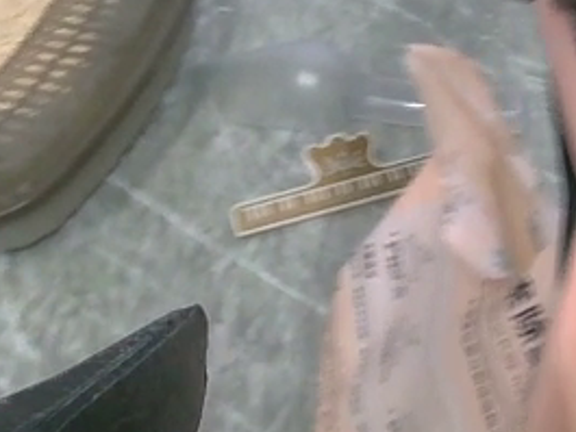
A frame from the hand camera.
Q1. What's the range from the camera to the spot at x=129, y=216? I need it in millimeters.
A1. approx. 542 millimeters

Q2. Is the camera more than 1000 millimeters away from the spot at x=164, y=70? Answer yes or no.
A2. no

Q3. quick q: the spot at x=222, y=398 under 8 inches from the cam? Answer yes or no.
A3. no

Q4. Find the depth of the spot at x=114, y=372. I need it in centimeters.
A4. approx. 12 centimeters

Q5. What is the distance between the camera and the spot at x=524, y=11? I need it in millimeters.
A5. approx. 615 millimeters

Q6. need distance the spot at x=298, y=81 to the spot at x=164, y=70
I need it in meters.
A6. approx. 0.09 meters

